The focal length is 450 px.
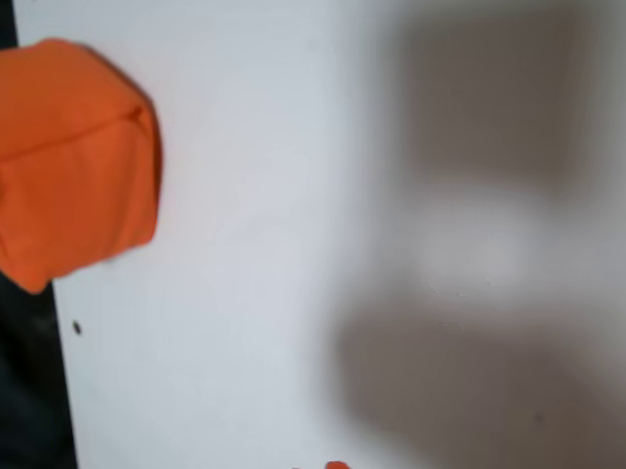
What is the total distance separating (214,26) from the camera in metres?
0.119

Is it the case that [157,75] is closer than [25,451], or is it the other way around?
[157,75]

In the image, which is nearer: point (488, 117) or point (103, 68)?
point (488, 117)

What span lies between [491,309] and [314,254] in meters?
0.045

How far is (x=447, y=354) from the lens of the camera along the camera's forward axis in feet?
0.354

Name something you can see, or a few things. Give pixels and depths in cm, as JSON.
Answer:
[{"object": "bag", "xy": [39, 153], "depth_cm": 12.3}]

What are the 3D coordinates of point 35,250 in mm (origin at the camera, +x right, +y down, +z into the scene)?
(-85, 5, 135)

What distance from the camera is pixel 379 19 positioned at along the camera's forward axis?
0.096m

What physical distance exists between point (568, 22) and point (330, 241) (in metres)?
0.066

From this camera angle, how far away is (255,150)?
0.123 m

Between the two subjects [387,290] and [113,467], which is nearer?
[387,290]

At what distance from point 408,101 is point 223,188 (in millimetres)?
61

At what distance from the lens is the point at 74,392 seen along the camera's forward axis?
24.3cm

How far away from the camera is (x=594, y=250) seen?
8.6 centimetres

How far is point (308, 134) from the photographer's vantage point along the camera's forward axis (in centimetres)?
11.2

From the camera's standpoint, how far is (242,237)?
0.134m

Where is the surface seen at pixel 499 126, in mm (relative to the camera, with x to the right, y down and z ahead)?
(36, -21, 90)
